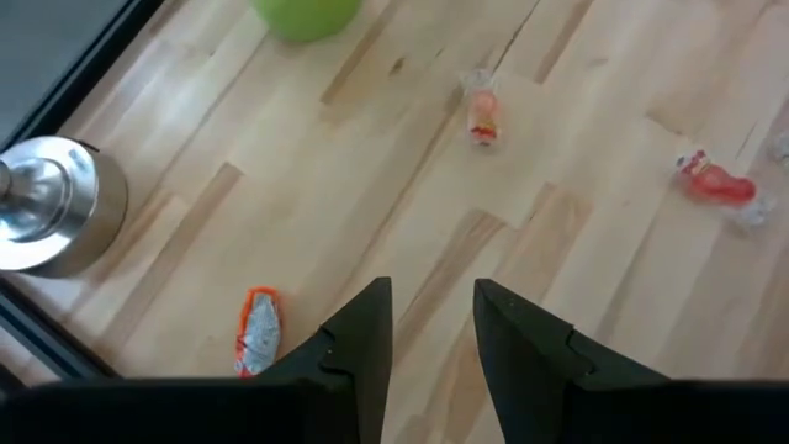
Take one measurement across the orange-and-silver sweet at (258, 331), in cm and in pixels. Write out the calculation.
Actual size: about 3.4 cm
Edge pixels: (237, 330), (281, 333)
Size in pixels = sqrt((281 - 237)^2 + (333 - 330)^2) = 44 px
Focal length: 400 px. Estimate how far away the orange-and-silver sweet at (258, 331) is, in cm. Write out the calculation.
Distance from the camera = focal length * actual size / size in pixels = 400 * 3.4 / 44 = 30.9 cm
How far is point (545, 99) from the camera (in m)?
0.352
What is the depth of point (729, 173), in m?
0.317
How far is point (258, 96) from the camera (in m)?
0.389
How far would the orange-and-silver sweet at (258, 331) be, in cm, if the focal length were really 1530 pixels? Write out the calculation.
Distance from the camera = focal length * actual size / size in pixels = 1530 * 3.4 / 44 = 118.2 cm
